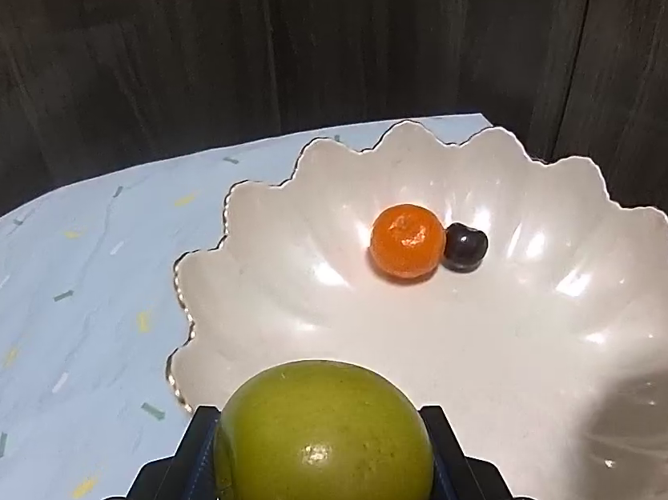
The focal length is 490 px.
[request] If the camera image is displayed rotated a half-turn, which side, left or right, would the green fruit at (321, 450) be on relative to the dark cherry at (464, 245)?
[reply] right
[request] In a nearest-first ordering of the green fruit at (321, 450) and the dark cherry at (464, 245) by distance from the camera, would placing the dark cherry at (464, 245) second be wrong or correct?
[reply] correct
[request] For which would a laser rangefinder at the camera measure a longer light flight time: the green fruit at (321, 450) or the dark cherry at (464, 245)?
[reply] the dark cherry
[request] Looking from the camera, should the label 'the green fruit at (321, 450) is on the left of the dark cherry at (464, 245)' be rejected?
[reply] no
